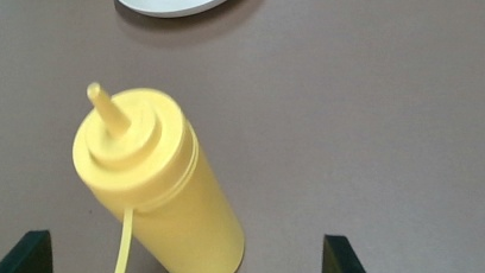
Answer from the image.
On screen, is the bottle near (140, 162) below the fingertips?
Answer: no
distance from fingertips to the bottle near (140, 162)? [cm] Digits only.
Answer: 6.6
